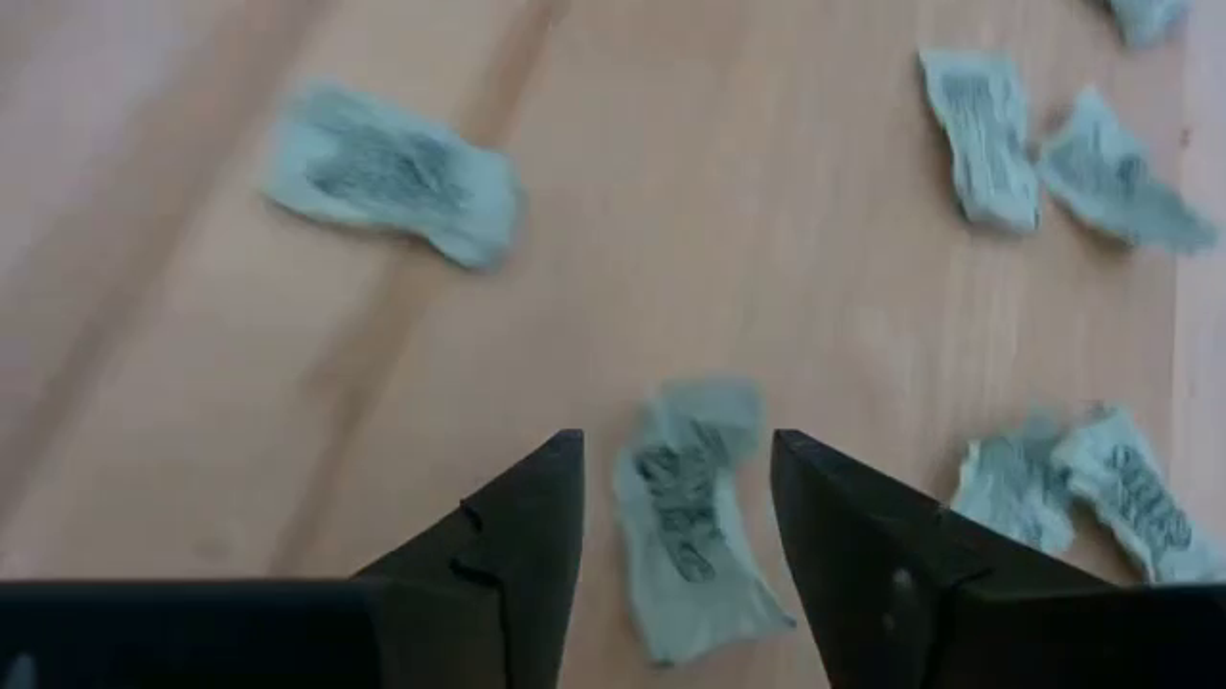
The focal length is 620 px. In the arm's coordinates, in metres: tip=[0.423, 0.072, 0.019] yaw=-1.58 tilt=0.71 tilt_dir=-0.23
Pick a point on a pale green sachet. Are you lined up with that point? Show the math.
Pale green sachet: at (703, 603)
Spot straight below the gripper: (651, 468)
Error right in the picture ~ 0.010 m
Error up in the picture ~ -0.026 m
Picture right, in the arm's axes = (cos(yaw), sin(yaw)) = (cos(-1.58), sin(-1.58)) = (-0.009, -1.000)
Picture up, in the arm's axes = (-sin(yaw), cos(yaw)) = (1.000, -0.009)
Move = error right * picture right + error up * picture up = 0.010 * (-0.009, -1.000) + (-0.026) * (1.000, -0.009) = (-0.026, -0.010) m
New position = tip + move = (0.423, 0.072) + (-0.026, -0.010) = (0.397, 0.062) m
Length of the move = sqrt((-0.026)**2 + (-0.010)**2) = 0.028 m
Lined up (within 0.02 m)? 0.028 >= 0.02, so no
